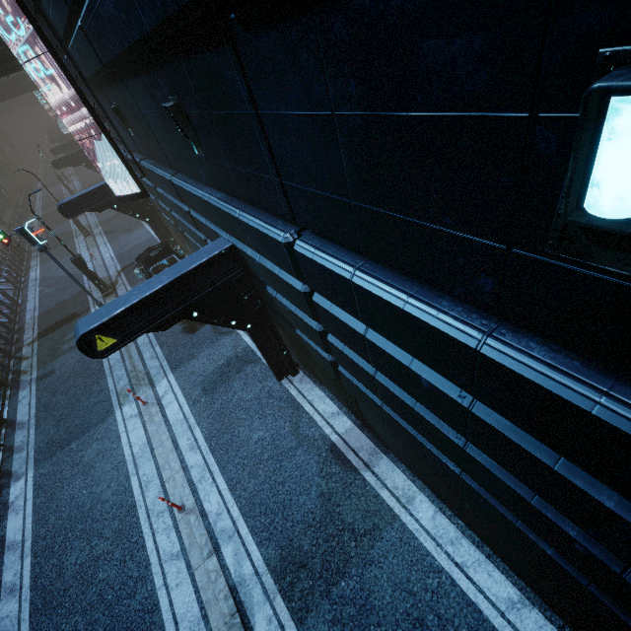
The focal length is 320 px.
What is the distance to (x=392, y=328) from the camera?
3367 mm

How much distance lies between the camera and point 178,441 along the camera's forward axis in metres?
9.62

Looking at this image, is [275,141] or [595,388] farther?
[275,141]

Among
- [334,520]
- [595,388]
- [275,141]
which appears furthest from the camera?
[334,520]

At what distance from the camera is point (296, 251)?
14.0 ft

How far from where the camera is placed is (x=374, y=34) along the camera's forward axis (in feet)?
6.06

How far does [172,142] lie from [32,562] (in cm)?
1109

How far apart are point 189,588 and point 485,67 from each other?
963 cm

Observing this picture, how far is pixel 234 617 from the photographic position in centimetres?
630

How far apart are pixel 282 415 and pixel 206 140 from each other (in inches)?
282

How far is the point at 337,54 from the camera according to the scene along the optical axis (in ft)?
7.00

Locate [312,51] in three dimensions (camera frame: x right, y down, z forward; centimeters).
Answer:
(-3, -192, 229)

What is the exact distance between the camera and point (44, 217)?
34.2 m

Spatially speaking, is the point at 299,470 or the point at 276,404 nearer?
the point at 299,470

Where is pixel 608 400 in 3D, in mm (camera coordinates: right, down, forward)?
(1761, 512, 1895)

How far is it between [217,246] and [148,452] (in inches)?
274

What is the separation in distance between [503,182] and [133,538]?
10478mm

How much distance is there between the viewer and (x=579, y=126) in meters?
1.22

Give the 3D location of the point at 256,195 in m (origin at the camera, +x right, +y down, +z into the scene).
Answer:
(-0.89, -1.82, 4.79)

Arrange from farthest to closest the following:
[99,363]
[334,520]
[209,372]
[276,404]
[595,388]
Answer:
[99,363], [209,372], [276,404], [334,520], [595,388]

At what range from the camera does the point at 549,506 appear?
3.11 meters

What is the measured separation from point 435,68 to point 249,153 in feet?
9.68

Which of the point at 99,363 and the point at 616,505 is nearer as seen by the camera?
the point at 616,505
